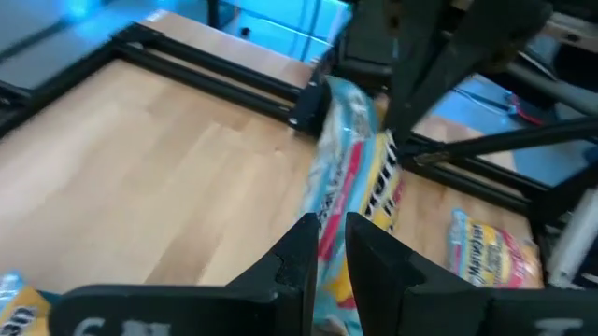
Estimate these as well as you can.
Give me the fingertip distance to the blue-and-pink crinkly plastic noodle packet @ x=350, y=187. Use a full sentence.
Right now, the blue-and-pink crinkly plastic noodle packet @ x=350, y=187 is 3.3 centimetres from the gripper tips.

